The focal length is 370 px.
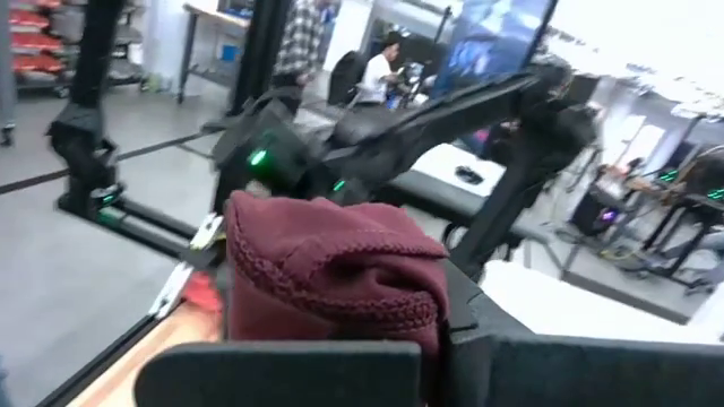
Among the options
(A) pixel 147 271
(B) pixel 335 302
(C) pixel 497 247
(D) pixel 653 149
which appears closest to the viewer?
(B) pixel 335 302

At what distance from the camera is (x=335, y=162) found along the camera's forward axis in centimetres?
32.9

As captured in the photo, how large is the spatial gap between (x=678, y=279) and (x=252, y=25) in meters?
4.651

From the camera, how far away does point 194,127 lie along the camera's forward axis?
3.375 metres

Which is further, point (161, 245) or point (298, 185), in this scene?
point (161, 245)

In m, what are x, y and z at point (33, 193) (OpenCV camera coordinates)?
(-1.717, -0.063, 1.862)

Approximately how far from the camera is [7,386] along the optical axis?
1.062 metres

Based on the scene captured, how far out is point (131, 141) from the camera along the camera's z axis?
270.0 cm

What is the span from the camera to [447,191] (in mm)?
891

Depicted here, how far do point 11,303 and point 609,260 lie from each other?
4.422 m

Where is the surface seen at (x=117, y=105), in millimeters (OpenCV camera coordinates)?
(-2221, -892, 3220)

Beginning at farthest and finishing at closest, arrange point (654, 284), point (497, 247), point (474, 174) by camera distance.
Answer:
1. point (654, 284)
2. point (474, 174)
3. point (497, 247)

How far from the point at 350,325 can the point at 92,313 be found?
5.600ft

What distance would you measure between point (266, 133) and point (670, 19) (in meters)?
5.047

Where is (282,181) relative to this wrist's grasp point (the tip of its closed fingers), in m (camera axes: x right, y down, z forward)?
(-0.085, -0.040, 0.214)

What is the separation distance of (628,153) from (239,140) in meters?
5.058

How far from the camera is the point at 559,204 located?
4746 millimetres

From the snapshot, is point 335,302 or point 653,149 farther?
point 653,149

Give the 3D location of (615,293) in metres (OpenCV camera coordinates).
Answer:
(2.106, 0.739, 3.066)

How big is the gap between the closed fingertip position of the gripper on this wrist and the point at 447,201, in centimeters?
76.5

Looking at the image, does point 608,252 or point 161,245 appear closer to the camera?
point 161,245

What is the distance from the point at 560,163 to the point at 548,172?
0.058 feet

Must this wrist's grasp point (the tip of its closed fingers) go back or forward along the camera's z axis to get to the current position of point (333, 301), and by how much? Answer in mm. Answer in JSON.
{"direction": "back", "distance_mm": 42}

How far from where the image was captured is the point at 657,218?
3.790 meters

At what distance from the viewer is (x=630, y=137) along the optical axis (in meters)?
4.211

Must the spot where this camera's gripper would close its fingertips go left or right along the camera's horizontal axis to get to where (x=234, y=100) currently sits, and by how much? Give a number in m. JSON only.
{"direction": "left", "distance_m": 0.179}

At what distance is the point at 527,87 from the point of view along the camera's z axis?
0.387m
